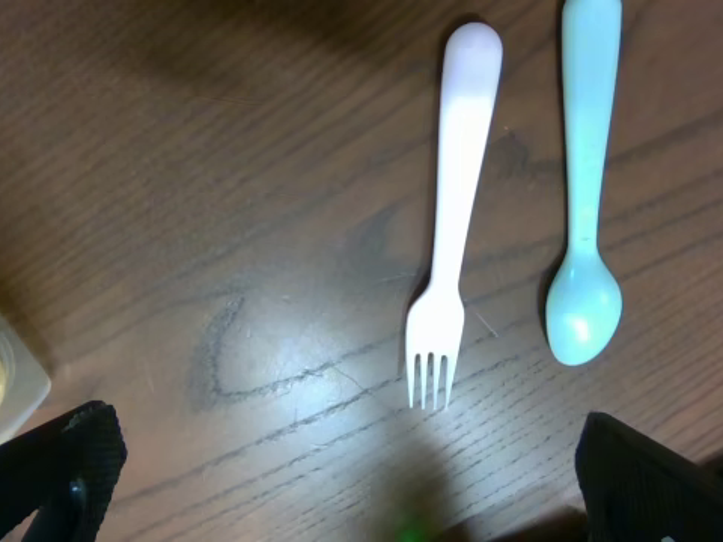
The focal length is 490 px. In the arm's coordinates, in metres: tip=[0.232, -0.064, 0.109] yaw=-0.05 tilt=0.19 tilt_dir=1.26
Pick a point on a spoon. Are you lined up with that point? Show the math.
Spoon: at (585, 292)
Where the gripper would land: (330, 278)
Gap right in the image ≈ 0.109 m
Gap up in the image ≈ -0.004 m
Image right, in the arm's axes = (cos(yaw), sin(yaw)) = (cos(-0.05), sin(-0.05)) = (0.999, -0.050)
Image up, in the arm's axes = (-sin(yaw), cos(yaw)) = (0.050, 0.999)
Move = gap right * image right + gap up * image up = 0.109 * (0.999, -0.050) + (-0.004) * (0.050, 0.999) = (0.109, -0.009) m
New position = tip + move = (0.232, -0.064) + (0.109, -0.009) = (0.341, -0.073) m
Distance to move = sqrt(0.109^2 + (-0.009)^2) = 0.109 m
Lined up (within 0.02 m)? 0.109 >= 0.02, so no
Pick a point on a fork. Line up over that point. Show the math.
Fork: at (472, 54)
Where the gripper would land: (330, 278)
Gap right in the image ≈ 0.054 m
Gap up in the image ≈ 0.091 m
Image right, in the arm's axes = (cos(yaw), sin(yaw)) = (cos(-0.05), sin(-0.05)) = (0.999, -0.050)
Image up, in the arm's axes = (-sin(yaw), cos(yaw)) = (0.050, 0.999)
Move = gap right * image right + gap up * image up = 0.054 * (0.999, -0.050) + 0.091 * (0.050, 0.999) = (0.058, 0.088) m
New position = tip + move = (0.232, -0.064) + (0.058, 0.088) = (0.290, 0.024) m
Distance to move = sqrt(0.058^2 + 0.088^2) = 0.105 m
Lined up before moving (within 0.02 m)? 0.105 >= 0.02, so no
